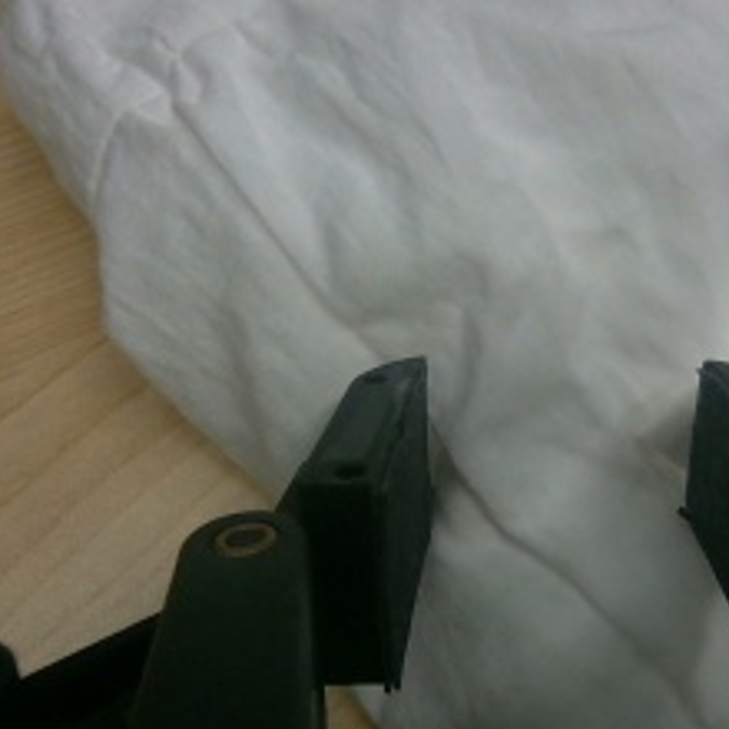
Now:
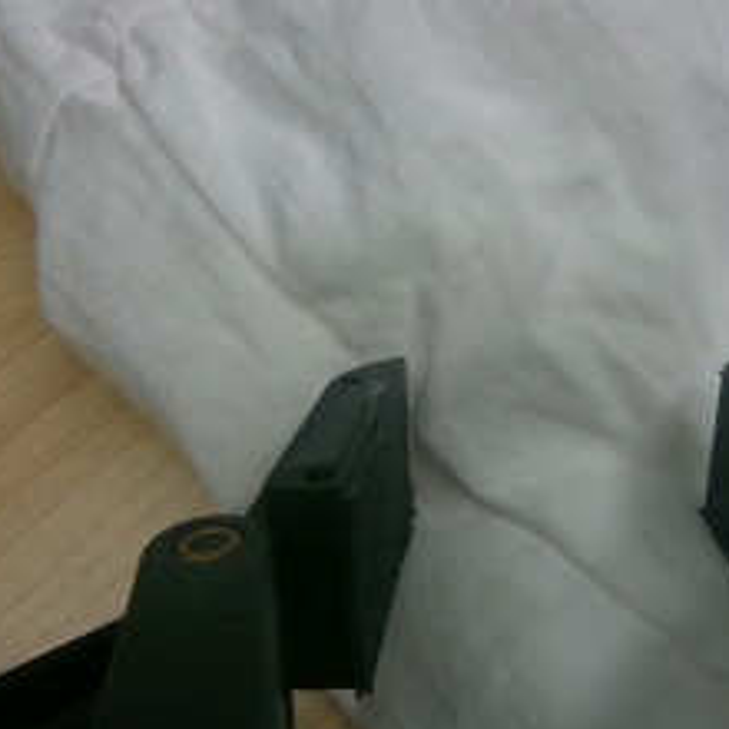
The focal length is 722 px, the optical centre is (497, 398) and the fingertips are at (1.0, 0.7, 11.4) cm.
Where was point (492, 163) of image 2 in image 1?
[534, 207]
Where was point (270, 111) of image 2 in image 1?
[323, 132]
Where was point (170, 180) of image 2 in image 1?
[225, 199]
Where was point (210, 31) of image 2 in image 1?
[260, 49]
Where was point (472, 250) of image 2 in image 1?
[520, 282]
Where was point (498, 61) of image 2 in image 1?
[548, 108]
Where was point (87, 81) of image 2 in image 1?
[142, 101]
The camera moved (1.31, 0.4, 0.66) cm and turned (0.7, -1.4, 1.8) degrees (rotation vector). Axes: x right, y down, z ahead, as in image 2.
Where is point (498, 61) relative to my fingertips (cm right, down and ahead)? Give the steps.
Match in image 1: (548, 108)
Lens distortion: small
With the camera's turn undone = (548, 108) rotated by (-0.7, 1.4, -1.8) degrees = (556, 116)
Disparity in x = 556 − 498 = 58 px
Pixels from centre = 556 − 497 = 59 px
Depth = (focal length × move right − pixels from centre × move ahead) ÷ disparity = (722 × 1.31 − 59 × 0.66) ÷ 58 = (945.82 − 38.94) ÷ 58 = 906.88 ÷ 58 = 15.6 cm
Right of the camera = (x − centre x) × depth ÷ focal length = (498 − 497) × 15.6 ÷ 722 = 0.0 cm
Down from the camera = (y − centre y) × depth ÷ focal length = (61 − 398) × 15.6 ÷ 722 = -7.3 cm
Offset = (right, down, depth) − fingertips = (0.0, -7.3, 15.6) − (1.0, 0.7, 11.4) = (-1.0, -8.0, 4.2) cm
Between the fingers? no
